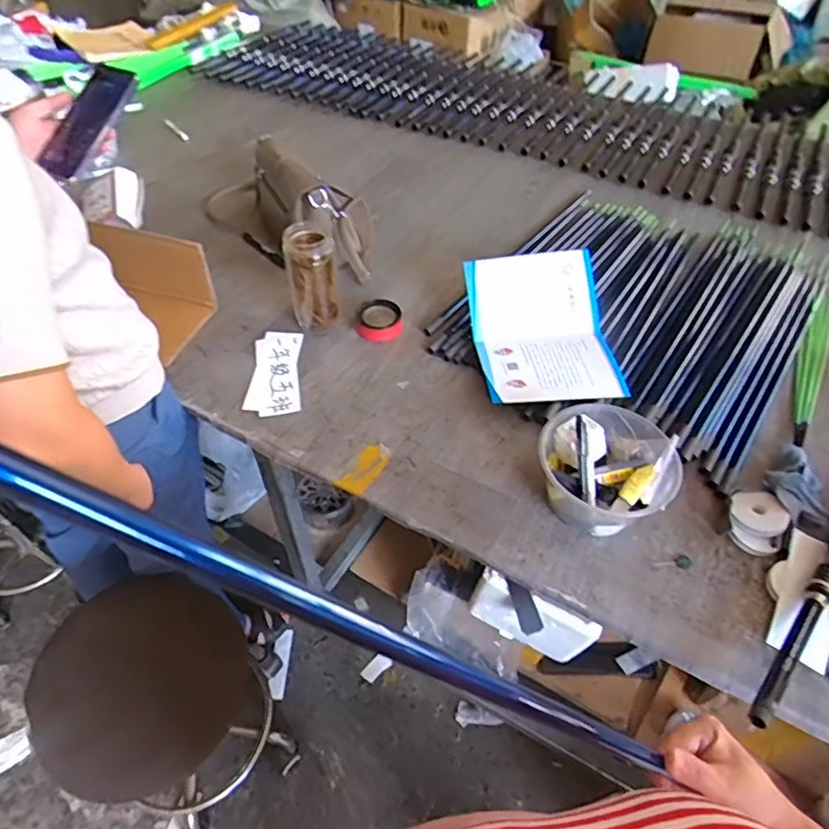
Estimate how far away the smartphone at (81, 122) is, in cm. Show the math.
Opposite edges: (123, 69), (52, 177)
Real size across the view ≈ 16.2 cm
Size in the image = √((123 - 52)² + (177 - 69)²) = 129 px
Focal length ≈ 580 px
Depth = focal length × real size / size in the image = 580 × 16.2 / 129 = 72.8 cm
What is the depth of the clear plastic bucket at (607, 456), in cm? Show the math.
Opposite edges: (539, 464), (682, 464)
Real size across the view ≈ 18.3 cm
Size in the image = 682 - 539 = 143 px
Depth = focal length × real size / size in the image = 580 × 18.3 / 143 = 74.2 cm
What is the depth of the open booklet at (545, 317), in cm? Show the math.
Opposite edges: (463, 264), (629, 395)
Real size across the view ≈ 33.8 cm
Size in the image = √((629 - 463)² + (395 - 264)²) = 211 px
Depth = focal length × real size / size in the image = 580 × 33.8 / 211 = 92.9 cm
